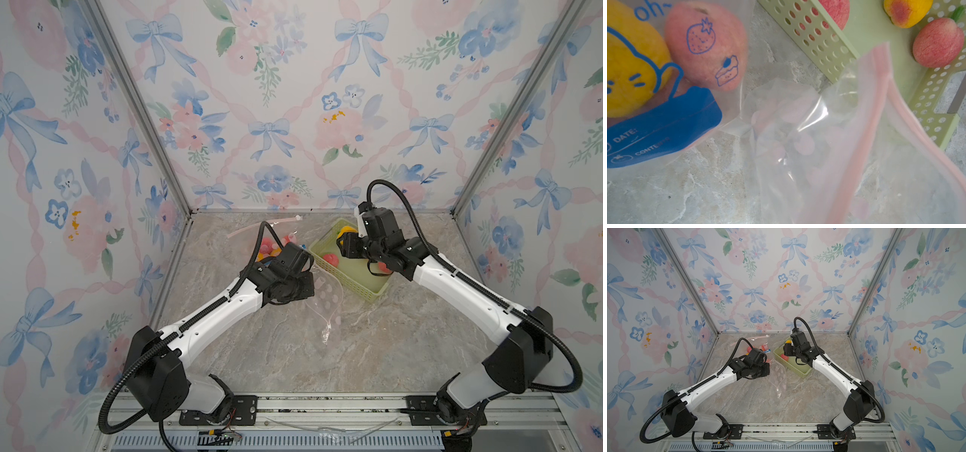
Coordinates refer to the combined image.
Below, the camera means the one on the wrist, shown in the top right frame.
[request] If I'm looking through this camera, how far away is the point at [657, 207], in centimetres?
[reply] 20.1 centimetres.
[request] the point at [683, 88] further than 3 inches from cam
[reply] Yes.
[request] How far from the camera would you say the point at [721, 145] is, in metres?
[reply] 0.225 metres.
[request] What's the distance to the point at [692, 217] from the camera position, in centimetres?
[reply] 21.0 centimetres.
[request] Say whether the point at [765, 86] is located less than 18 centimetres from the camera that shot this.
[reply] No.
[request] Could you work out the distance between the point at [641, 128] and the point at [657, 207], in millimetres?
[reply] 104 millimetres.
